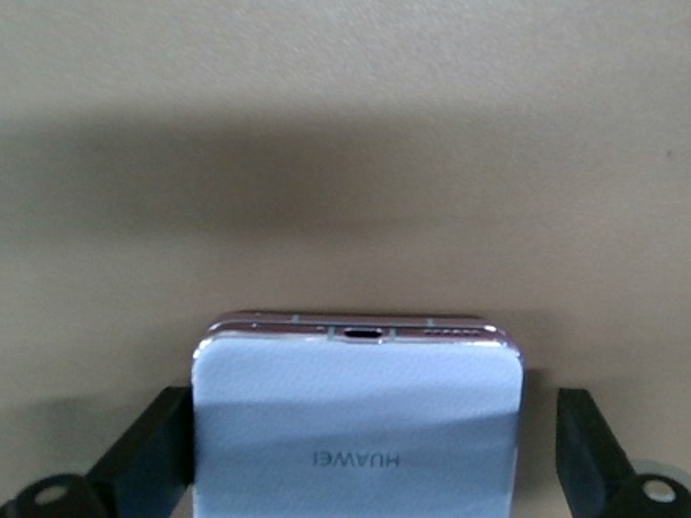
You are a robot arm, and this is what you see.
Operator: How big is the sideways gap from the hand to the phone, and which way? (in meters) Return JSON. Positive means right.
Robot: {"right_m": -0.005}
